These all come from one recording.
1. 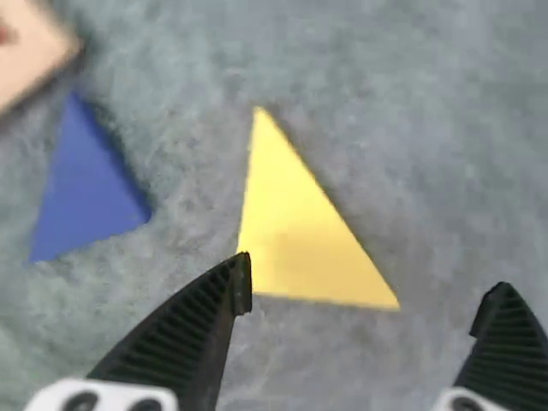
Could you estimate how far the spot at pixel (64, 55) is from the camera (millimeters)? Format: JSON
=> {"estimate_mm": 115}
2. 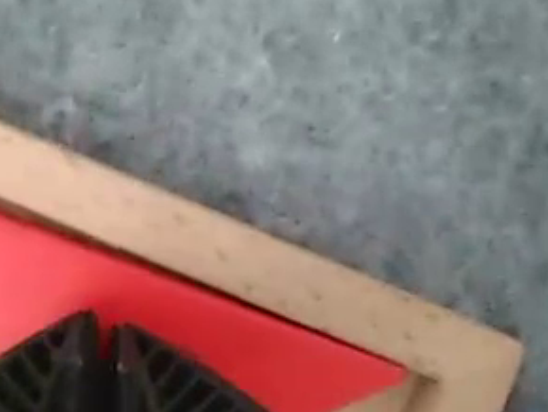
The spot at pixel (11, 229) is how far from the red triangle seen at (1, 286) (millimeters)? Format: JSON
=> {"estimate_mm": 9}
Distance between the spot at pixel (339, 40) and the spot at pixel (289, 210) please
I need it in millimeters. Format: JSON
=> {"estimate_mm": 28}
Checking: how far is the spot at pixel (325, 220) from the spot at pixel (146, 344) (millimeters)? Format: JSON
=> {"estimate_mm": 40}
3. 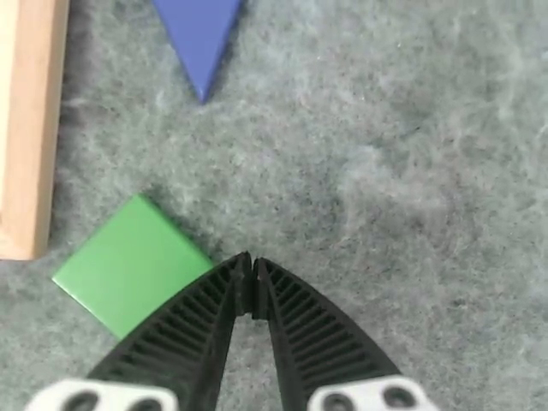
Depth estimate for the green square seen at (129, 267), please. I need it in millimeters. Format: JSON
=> {"estimate_mm": 114}
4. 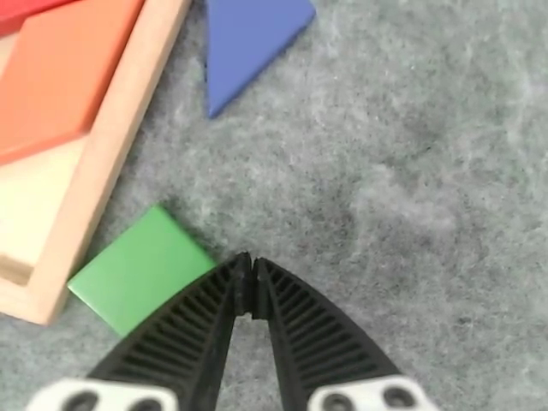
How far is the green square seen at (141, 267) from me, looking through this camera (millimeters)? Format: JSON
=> {"estimate_mm": 115}
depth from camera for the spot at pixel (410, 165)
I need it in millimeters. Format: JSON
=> {"estimate_mm": 136}
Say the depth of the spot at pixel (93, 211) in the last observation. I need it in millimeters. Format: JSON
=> {"estimate_mm": 119}
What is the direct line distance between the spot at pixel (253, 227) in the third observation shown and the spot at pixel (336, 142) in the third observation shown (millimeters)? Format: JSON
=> {"estimate_mm": 40}
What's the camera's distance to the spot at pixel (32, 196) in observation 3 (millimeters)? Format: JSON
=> {"estimate_mm": 112}
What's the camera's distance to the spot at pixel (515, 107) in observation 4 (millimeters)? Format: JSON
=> {"estimate_mm": 139}
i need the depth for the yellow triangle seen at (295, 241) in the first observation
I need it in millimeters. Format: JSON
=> {"estimate_mm": 155}
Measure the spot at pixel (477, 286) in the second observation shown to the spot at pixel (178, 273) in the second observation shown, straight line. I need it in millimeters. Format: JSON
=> {"estimate_mm": 49}
